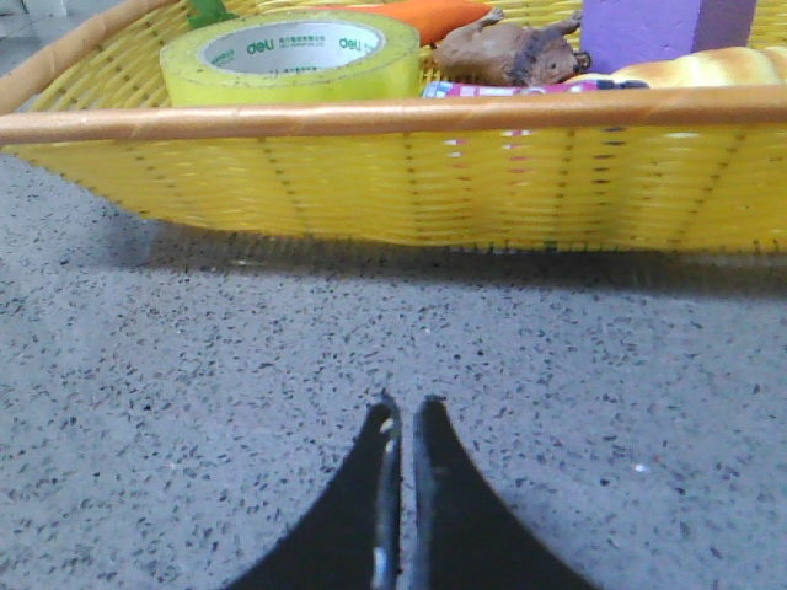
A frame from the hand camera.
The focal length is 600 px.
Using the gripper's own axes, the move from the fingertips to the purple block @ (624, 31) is 12 cm to the right, 8 cm up and 23 cm forward.
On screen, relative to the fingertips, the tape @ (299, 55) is higher.
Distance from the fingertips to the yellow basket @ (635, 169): 11 cm.
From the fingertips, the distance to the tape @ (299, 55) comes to 25 cm.
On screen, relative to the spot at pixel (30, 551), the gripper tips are higher.
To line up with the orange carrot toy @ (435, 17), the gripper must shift right.
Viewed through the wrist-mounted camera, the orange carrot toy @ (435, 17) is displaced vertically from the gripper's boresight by 9 cm up.
